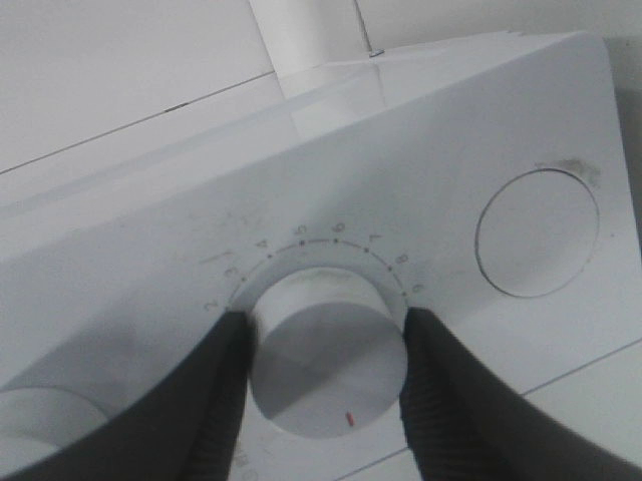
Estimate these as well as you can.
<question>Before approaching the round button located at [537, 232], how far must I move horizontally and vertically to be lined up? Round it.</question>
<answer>6cm right, 2cm up</answer>
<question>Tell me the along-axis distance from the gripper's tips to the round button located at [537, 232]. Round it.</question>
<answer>Roughly 2cm</answer>
